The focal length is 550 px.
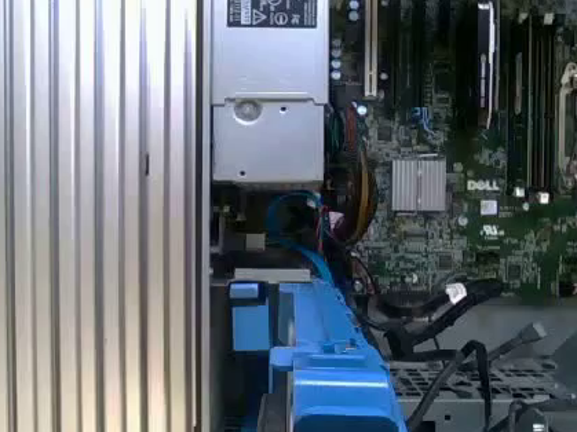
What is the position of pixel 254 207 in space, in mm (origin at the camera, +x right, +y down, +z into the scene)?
(-25, -6, 387)

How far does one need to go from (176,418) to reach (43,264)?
0.179 m

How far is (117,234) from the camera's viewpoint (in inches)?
18.57

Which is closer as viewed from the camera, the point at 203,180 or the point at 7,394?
the point at 203,180

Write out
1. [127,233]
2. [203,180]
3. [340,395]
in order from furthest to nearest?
[127,233]
[203,180]
[340,395]

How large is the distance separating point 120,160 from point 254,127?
8.26 inches

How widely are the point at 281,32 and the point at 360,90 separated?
0.151 meters

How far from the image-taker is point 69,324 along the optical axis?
18.46 inches

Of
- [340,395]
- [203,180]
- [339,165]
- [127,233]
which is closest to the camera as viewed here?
[340,395]

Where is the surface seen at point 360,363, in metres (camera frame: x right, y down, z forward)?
(0.017, 0.035, 0.126)

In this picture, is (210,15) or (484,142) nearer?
(210,15)

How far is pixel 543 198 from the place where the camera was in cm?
43.3

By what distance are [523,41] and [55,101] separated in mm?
390

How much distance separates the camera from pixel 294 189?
0.358 metres

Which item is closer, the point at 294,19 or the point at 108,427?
the point at 294,19

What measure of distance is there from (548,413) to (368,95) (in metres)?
0.267

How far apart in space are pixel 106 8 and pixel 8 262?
23.6cm

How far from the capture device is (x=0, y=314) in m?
0.466

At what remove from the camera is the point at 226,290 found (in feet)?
1.048

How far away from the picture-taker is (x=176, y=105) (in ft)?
1.569

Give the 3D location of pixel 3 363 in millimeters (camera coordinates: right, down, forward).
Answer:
(-251, 130, 465)

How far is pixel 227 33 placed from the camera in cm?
30.7

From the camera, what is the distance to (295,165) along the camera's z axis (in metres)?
0.307
